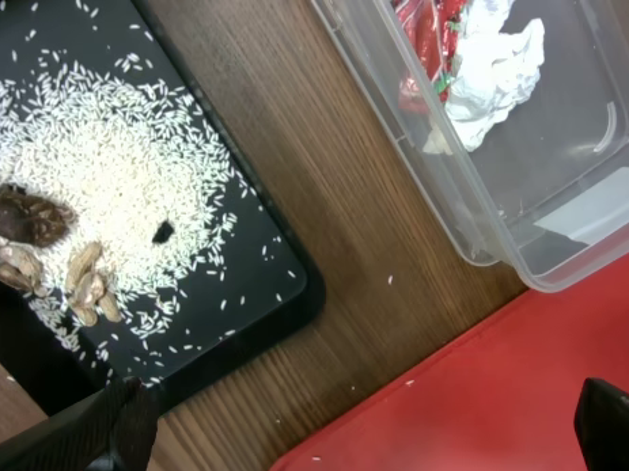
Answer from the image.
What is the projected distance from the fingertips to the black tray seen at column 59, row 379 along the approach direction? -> Around 153 mm
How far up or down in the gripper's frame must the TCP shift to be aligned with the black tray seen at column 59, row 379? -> 138 mm down
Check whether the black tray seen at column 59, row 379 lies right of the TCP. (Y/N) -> N
